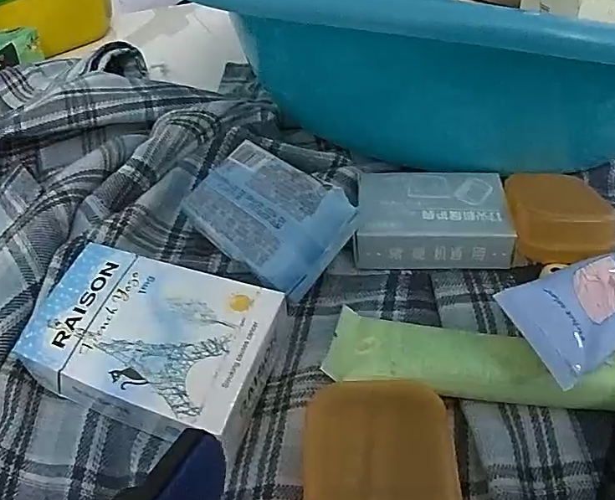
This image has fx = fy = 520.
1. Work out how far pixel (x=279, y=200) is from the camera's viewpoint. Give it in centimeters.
19.1 centimeters.
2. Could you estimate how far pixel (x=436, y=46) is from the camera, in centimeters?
It's roughly 16.9 centimeters from the lens.
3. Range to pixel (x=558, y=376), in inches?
It's 5.0 inches away.
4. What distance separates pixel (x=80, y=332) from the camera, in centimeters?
Close to 16.5 centimeters.
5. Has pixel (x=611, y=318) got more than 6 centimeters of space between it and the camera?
yes
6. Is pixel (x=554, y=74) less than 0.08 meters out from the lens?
no
